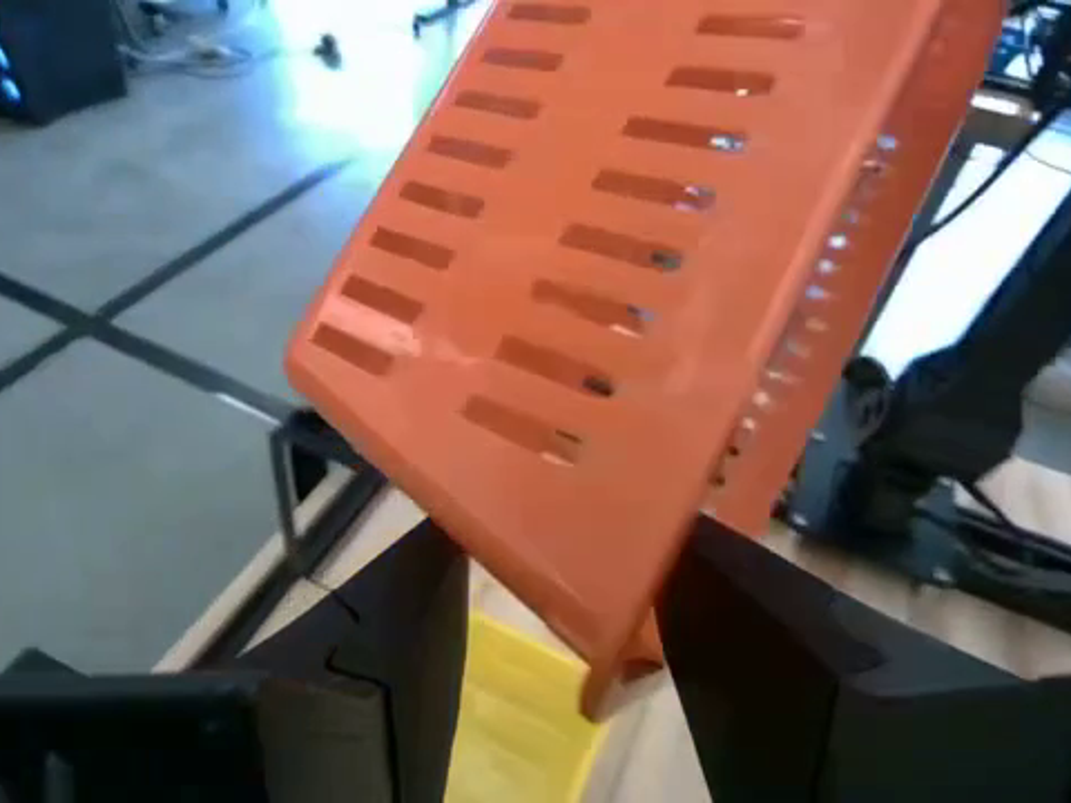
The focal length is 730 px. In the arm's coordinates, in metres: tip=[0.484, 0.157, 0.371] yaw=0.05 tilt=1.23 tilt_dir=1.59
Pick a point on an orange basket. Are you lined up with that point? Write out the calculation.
Orange basket: at (581, 331)
Spot straight below the gripper: (558, 534)
Gap right in the image ~ -0.002 m
Gap up in the image ~ 0.007 m
Image right, in the arm's axes = (cos(yaw), sin(yaw)) = (cos(0.05), sin(0.05)) = (0.999, 0.050)
Image up, in the arm's axes = (-sin(yaw), cos(yaw)) = (-0.050, 0.999)
Move = gap right * image right + gap up * image up = -0.002 * (0.999, 0.050) + 0.007 * (-0.050, 0.999) = (-0.002, 0.007) m
Target = tip + move = (0.484, 0.157) + (-0.002, 0.007) = (0.482, 0.164) m
Distance to move = sqrt((-0.002)**2 + 0.007**2) = 0.007 m
Lined up (within 0.02 m)? 0.007 < 0.02, so yes
